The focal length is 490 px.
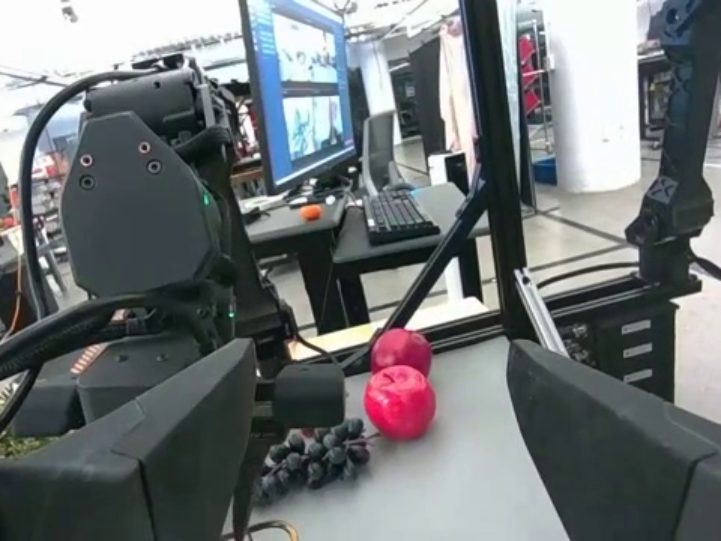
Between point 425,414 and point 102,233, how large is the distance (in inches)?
16.53

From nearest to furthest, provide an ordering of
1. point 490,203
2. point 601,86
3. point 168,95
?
point 168,95, point 490,203, point 601,86

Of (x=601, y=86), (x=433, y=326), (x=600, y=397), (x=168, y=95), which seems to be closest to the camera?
(x=600, y=397)

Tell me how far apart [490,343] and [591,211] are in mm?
3463

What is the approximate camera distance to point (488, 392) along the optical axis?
1.985 feet

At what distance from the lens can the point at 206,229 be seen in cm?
20.7

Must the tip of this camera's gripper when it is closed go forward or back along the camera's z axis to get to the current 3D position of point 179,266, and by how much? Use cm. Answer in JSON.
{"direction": "forward", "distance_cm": 9.4}

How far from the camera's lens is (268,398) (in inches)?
10.55

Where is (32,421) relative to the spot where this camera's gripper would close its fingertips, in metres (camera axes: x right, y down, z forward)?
(-0.182, 0.061, 0.142)

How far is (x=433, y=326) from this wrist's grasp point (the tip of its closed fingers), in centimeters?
65.5

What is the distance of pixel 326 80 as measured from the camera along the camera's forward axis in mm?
1233

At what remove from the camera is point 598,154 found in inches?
158.27

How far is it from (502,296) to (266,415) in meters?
0.504

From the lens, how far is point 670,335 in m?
0.742

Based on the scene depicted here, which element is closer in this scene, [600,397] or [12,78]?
[600,397]

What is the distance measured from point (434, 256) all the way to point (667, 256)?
1.103 feet

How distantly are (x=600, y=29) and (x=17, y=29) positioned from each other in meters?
4.656

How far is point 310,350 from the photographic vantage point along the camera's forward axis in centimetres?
76.9

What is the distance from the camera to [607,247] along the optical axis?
3.028 meters

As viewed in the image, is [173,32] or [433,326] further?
[173,32]

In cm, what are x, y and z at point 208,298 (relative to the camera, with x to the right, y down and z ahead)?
(-7.7, 1.4, 24.3)

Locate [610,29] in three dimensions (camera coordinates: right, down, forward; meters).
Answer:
(1.853, -1.791, 3.685)

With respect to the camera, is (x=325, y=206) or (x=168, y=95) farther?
(x=325, y=206)

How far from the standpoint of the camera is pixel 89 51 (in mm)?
4126

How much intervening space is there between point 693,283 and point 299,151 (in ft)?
2.457

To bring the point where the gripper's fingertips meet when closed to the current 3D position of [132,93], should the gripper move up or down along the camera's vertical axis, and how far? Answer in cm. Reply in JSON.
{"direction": "up", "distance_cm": 11.5}

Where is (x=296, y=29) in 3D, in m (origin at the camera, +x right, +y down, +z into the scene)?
(-0.138, -0.515, 1.035)
